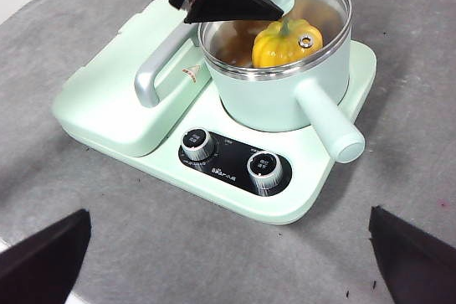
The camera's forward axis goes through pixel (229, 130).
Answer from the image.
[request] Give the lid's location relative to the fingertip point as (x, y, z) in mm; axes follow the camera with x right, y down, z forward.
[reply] [96, -161, 267]
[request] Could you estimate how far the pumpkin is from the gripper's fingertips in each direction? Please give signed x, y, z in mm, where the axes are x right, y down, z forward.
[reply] [57, -125, 292]
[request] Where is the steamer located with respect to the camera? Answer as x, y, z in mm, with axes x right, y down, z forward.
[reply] [51, -32, 365]
